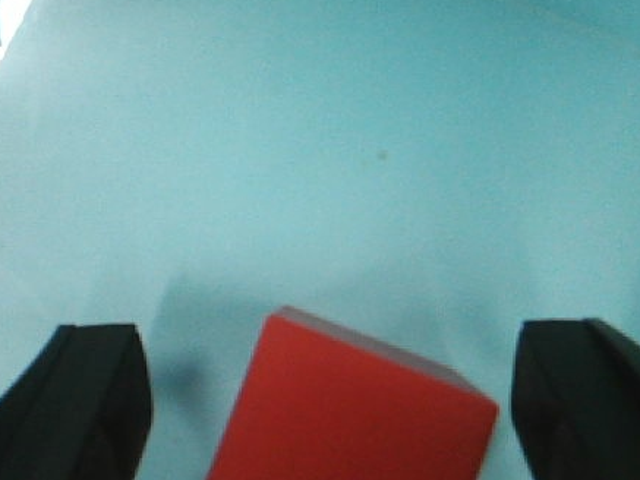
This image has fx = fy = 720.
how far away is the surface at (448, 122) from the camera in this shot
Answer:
0.15 m
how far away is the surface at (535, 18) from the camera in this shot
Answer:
0.15 m
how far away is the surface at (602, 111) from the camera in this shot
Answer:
0.15 m
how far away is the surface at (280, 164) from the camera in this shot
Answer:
0.15 m
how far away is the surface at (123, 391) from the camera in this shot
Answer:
0.10 m
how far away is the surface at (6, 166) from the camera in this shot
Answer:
0.15 m
